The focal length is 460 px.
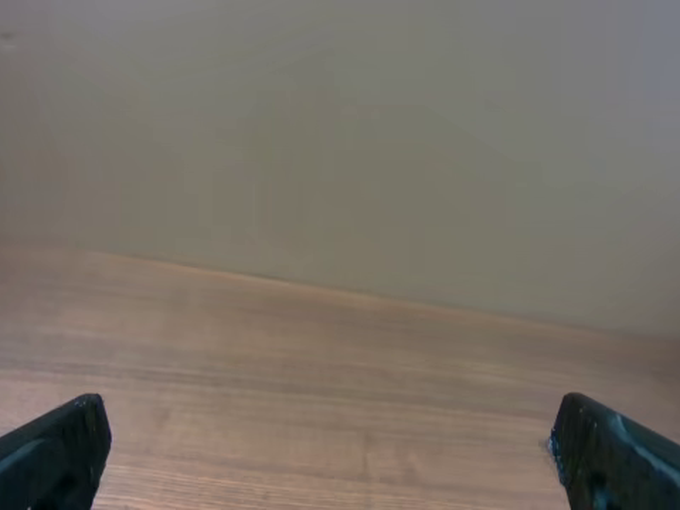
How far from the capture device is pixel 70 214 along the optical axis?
0.609 m

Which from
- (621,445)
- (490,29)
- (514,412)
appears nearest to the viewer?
(621,445)

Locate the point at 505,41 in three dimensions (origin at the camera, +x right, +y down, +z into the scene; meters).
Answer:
(0.197, -0.254, 0.547)

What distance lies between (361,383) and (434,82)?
36.6 cm

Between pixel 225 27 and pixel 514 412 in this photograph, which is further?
pixel 225 27

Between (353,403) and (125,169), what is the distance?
16.31 inches

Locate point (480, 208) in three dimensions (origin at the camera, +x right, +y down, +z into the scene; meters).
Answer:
(0.193, -0.063, 0.629)

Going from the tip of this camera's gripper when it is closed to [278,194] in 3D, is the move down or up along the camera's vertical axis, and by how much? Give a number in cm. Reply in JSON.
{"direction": "up", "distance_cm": 11.4}

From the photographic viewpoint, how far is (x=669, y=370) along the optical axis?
24.70 inches

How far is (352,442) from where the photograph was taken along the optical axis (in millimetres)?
387

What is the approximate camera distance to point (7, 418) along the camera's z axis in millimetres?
336

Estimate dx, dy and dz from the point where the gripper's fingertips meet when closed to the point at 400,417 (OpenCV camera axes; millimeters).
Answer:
(58, 117, 333)

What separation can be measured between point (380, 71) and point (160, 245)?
0.371 m

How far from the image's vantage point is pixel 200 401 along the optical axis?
15.59 inches

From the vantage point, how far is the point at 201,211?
615mm

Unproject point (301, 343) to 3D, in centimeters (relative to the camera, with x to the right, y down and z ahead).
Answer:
(-4.3, 9.9, 51.2)

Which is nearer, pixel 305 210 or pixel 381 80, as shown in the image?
pixel 381 80

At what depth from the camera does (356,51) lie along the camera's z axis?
54.6 cm

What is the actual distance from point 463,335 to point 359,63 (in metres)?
0.368

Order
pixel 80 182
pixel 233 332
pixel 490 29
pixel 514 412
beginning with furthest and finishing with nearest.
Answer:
pixel 80 182, pixel 490 29, pixel 233 332, pixel 514 412

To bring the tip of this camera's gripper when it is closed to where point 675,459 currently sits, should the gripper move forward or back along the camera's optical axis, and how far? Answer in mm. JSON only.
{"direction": "back", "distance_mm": 28}

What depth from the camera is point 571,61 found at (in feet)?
1.834

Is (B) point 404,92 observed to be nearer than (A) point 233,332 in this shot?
No

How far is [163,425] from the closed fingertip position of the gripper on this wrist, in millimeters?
317

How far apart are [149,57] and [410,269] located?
43.2 centimetres

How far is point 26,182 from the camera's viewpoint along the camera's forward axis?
0.590 metres

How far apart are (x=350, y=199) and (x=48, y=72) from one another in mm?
397
